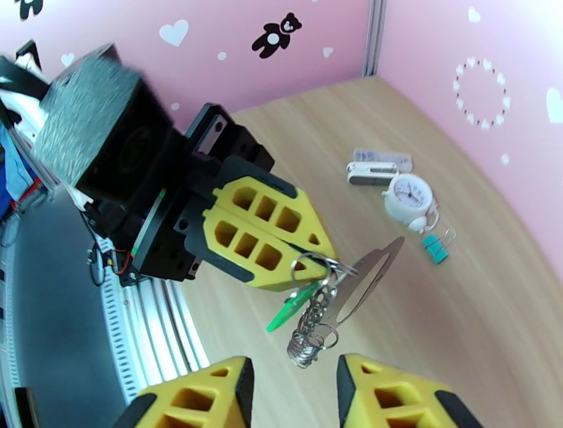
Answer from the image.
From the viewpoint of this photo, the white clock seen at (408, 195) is 20.3 in away.
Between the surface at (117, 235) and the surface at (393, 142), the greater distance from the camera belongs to the surface at (393, 142).
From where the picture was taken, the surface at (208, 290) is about 17.8 in away.
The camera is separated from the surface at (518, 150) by 18.9 in.
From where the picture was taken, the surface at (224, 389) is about 2.7 in away.
